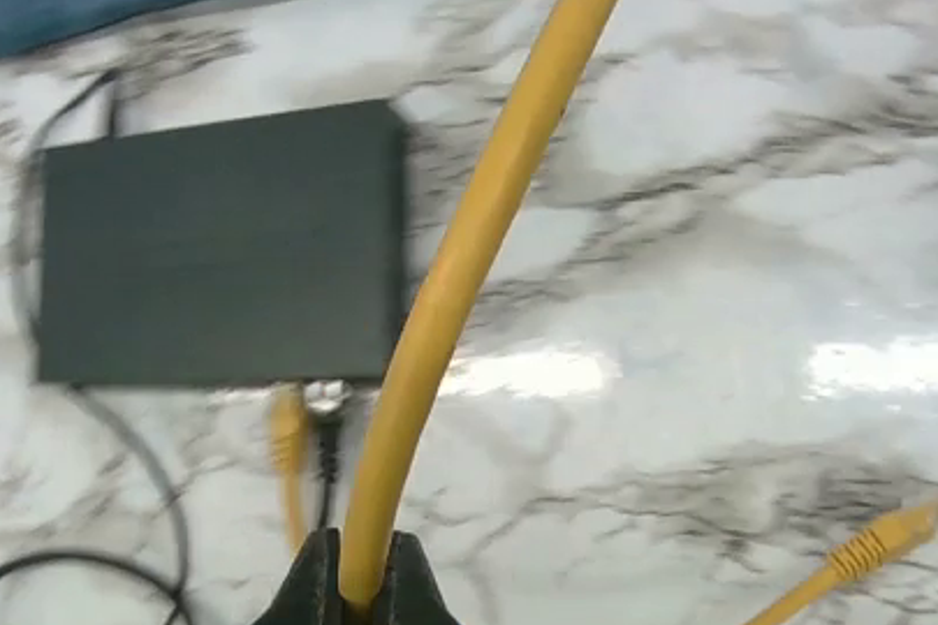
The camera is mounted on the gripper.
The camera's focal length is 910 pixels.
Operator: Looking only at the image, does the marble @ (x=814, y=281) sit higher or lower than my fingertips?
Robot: In the image, the marble @ (x=814, y=281) appears higher than the fingertips.
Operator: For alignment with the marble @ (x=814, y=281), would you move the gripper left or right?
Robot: Right, as far as I can tell.
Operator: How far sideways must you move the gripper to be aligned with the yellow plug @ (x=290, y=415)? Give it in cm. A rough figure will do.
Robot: For the yellow plug @ (x=290, y=415): 4 centimetres left.
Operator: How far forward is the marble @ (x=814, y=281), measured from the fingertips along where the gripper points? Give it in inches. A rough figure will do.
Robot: Roughly 6 inches ahead of the tips.
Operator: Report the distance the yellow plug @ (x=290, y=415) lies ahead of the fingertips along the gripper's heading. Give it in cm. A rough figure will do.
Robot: That'd be 14 centimetres.
